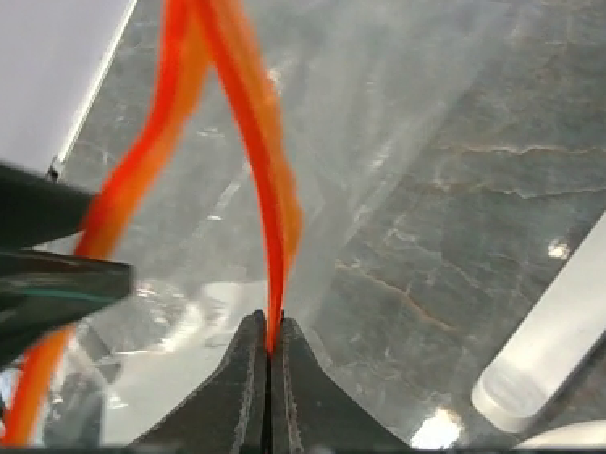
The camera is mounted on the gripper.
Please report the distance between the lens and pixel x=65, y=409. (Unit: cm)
47.7 cm

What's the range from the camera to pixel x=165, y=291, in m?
0.446 m

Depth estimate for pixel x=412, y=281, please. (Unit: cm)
34.3 cm

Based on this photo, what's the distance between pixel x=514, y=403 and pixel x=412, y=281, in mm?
85 mm

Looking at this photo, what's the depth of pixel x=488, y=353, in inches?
12.4 in

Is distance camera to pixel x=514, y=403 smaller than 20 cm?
No

